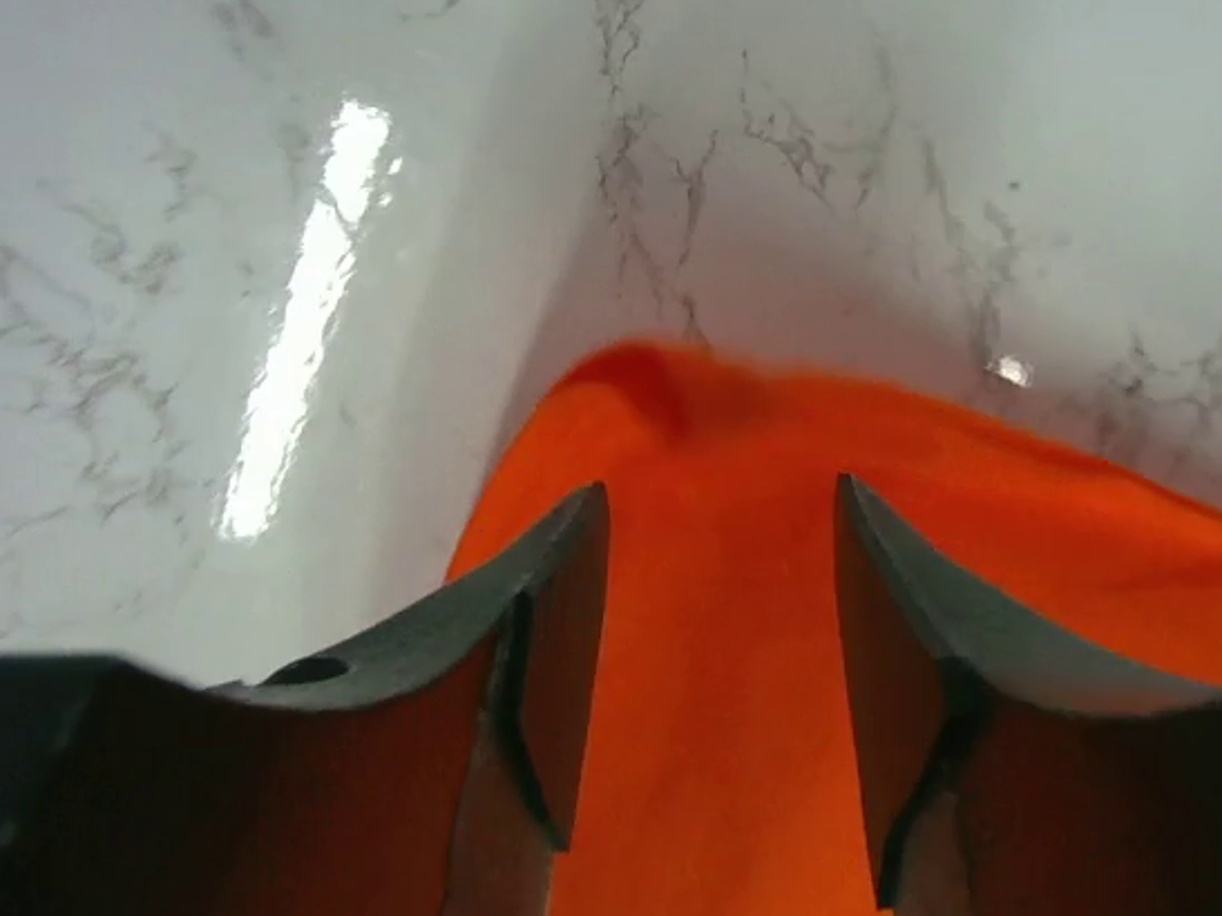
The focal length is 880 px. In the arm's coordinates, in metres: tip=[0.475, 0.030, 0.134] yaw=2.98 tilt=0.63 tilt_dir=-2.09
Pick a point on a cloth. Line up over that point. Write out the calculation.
Cloth: at (715, 635)
Spot straight below the gripper: (628, 352)
Gap right in the picture ≈ 0.021 m
Gap up in the picture ≈ -0.085 m
Picture right, in the arm's axes = (cos(yaw), sin(yaw)) = (cos(2.98), sin(2.98)) = (-0.987, 0.161)
Picture up, in the arm's axes = (-sin(yaw), cos(yaw)) = (-0.161, -0.987)
Move = gap right * picture right + gap up * picture up = 0.021 * (-0.987, 0.161) + (-0.085) * (-0.161, -0.987) = (-0.007, 0.087) m
Goal = tip + move = (0.475, 0.030) + (-0.007, 0.087) = (0.468, 0.117) m
Length of the move = sqrt((-0.007)^2 + 0.087^2) = 0.087 m
Lined up to begin with (within 0.02 m)? 0.087 >= 0.02, so no
